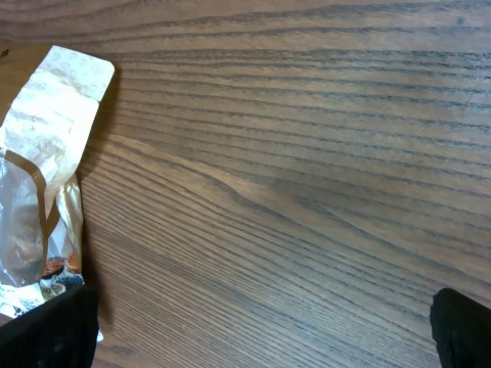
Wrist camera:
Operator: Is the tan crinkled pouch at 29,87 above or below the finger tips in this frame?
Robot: In the frame, the tan crinkled pouch at 29,87 is above the finger tips.
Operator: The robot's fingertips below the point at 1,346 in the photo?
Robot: No.
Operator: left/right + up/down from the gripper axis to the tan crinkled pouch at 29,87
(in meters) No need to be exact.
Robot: It's 0.15 meters left and 0.04 meters up.
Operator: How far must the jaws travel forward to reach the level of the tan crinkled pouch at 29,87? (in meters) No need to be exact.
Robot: 0.14 meters more.
